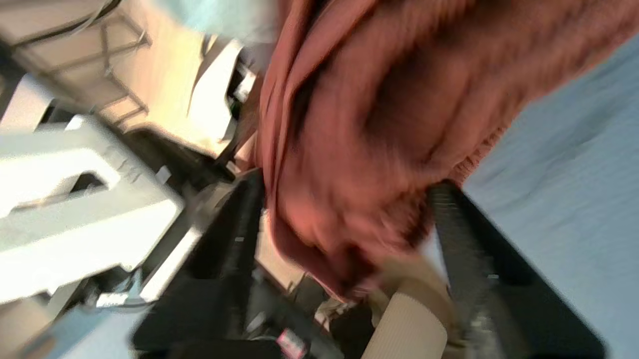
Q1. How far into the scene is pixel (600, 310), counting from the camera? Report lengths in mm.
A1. 209mm

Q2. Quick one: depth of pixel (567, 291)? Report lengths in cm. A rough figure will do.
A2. 22cm

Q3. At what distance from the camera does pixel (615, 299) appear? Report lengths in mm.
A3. 199mm

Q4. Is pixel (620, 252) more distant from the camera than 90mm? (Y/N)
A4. Y

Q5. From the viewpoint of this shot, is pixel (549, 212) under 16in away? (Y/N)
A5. Y

